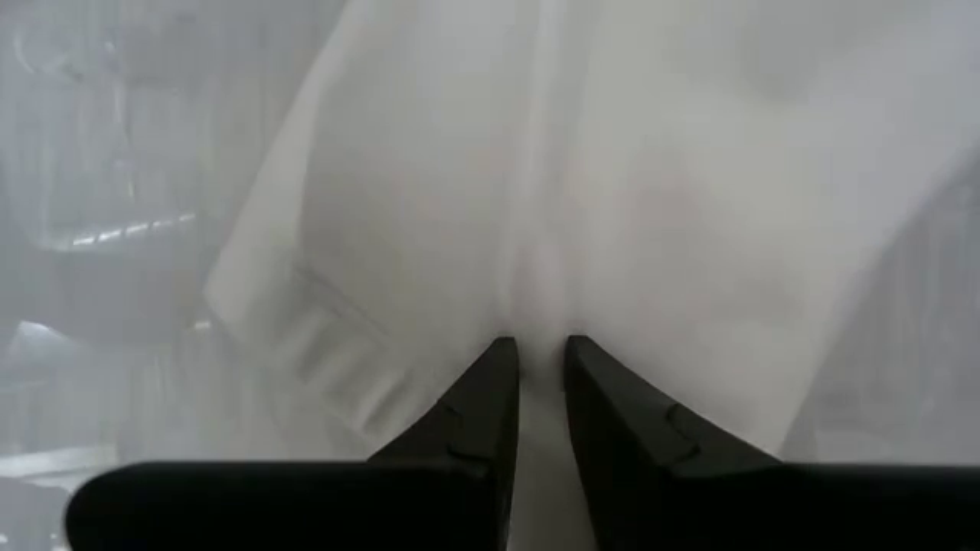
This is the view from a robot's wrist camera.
What left-right and up-down translation of the end effector aligns it with the white garment at (x=535, y=300), leaving depth alone? In cm, please. Left 0.2 centimeters, up 1.2 centimeters.
How far must the end effector move forward until its tips are level with the white garment at (x=535, y=300)? In cm, please. Approx. 0.6 centimeters.
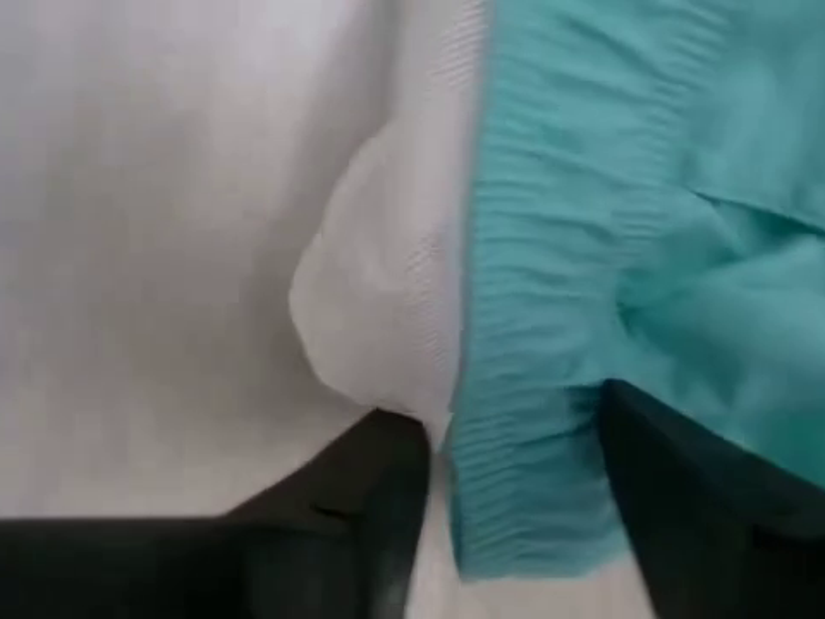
What left-right and up-down translation of the end effector aligns it with the waistband at (x=521, y=396), leaving depth alone? In cm, please. Right 0.0 centimeters, up 0.7 centimeters.
